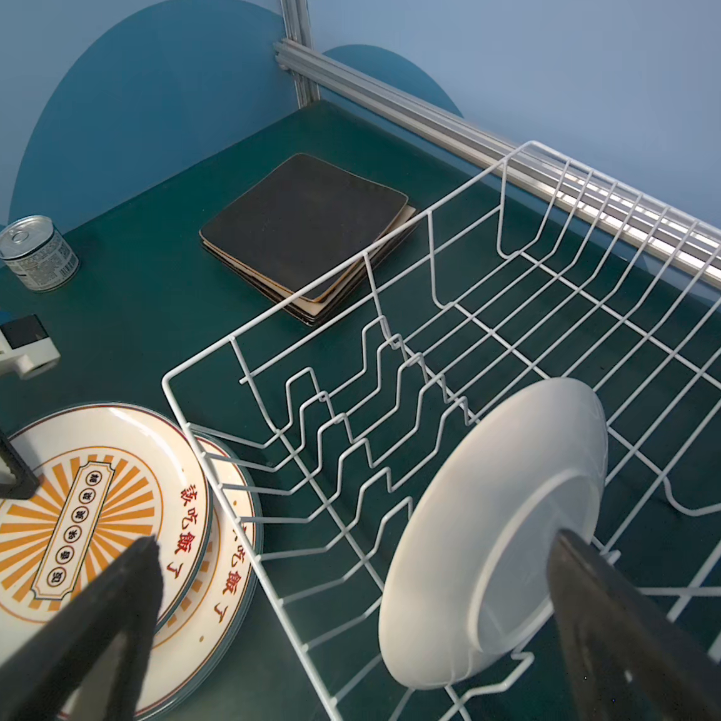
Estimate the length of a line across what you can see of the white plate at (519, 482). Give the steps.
Actual size ≈ 18.1 cm
Edges: (412, 687), (580, 382)
Size in the image = √((580 - 412)² + (687 - 382)²) = 348 px
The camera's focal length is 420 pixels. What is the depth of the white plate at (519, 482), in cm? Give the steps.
Depth = focal length · actual size / size in the image = 420 · 18.1 / 348 = 21.8 cm
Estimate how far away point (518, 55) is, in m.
0.49
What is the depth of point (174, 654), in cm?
30.3
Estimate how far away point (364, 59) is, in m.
0.70
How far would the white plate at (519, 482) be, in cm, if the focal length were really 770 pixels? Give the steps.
Depth = focal length · actual size / size in the image = 770 · 18.1 / 348 = 40.0 cm
